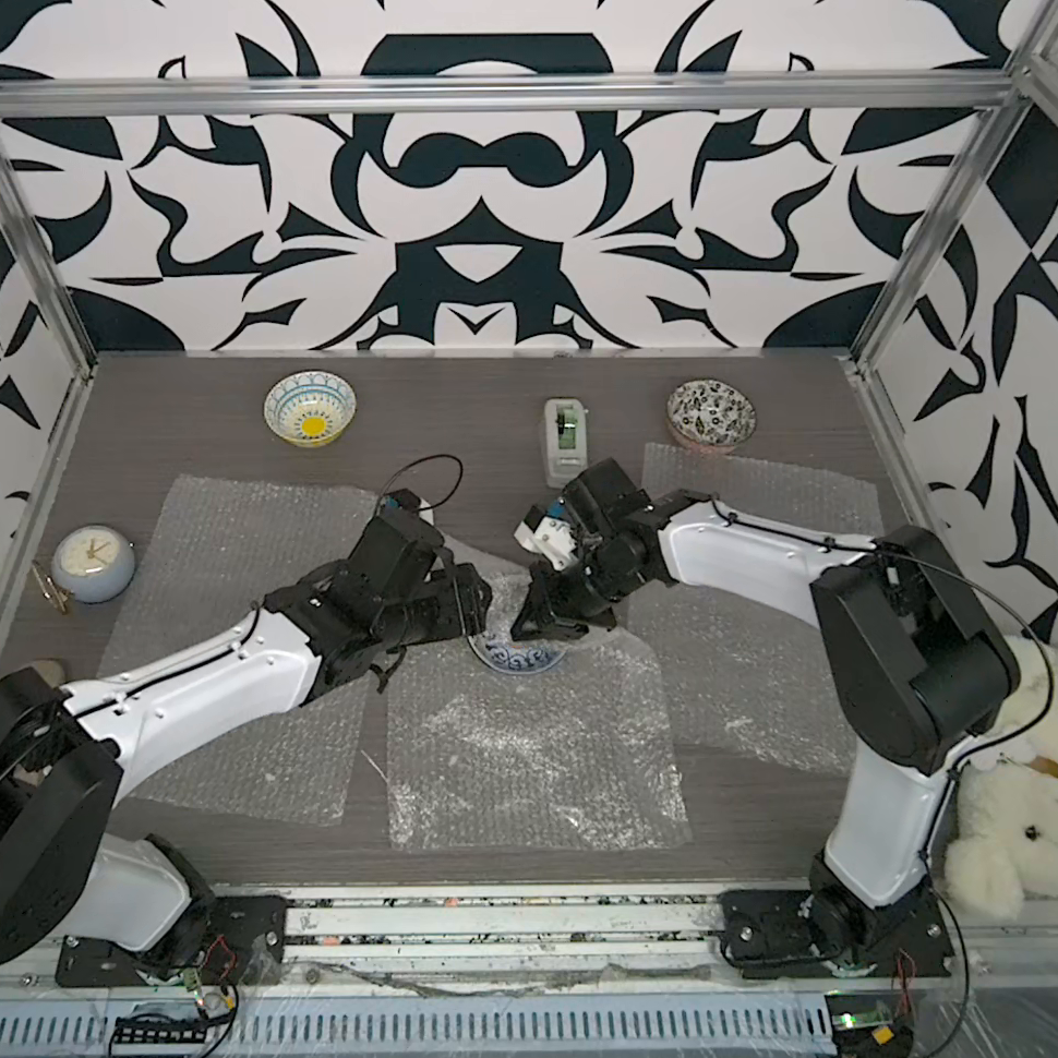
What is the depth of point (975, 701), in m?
0.507
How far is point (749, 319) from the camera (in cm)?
123.2
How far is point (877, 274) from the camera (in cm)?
116.7
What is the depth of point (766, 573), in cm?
59.2
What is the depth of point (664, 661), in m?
0.920
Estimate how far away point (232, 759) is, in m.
0.856
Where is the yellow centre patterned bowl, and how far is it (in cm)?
(304, 408), 114.3 cm
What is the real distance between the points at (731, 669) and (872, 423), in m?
0.475
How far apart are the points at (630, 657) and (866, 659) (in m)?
0.425
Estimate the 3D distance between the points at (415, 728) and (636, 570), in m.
0.309
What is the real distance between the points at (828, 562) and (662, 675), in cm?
39.2
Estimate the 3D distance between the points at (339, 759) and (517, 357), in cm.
65.9
